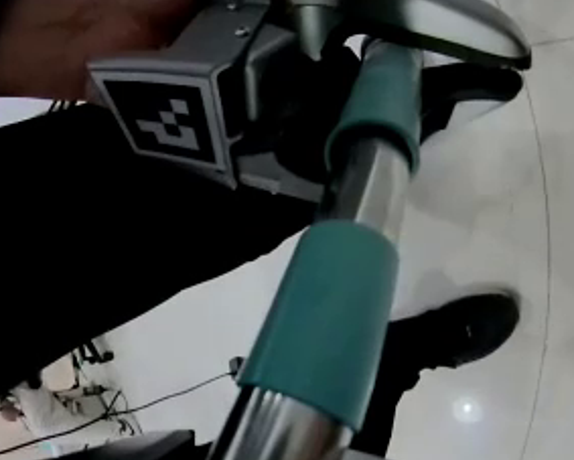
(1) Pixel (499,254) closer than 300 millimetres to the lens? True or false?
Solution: False.
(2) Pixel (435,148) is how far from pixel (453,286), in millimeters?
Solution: 241 millimetres.
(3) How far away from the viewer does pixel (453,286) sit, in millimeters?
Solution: 525 millimetres.
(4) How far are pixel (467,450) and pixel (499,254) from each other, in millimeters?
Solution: 364 millimetres.
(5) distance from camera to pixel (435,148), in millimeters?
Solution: 551 millimetres.
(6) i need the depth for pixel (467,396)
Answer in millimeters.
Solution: 482 millimetres.
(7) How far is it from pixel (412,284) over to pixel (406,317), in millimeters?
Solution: 63 millimetres.
